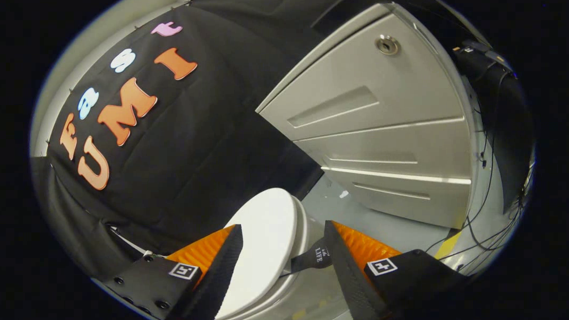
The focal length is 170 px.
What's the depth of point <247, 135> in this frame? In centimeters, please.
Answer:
Its depth is about 103.4cm.
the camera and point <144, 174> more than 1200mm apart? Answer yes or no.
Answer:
No
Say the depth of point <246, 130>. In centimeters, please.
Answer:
Approximately 102.5cm.
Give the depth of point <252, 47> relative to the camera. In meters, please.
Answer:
Looks like 0.900m.
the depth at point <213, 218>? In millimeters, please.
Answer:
Depth: 1044mm.
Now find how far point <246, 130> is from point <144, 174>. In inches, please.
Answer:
I get 28.0in.
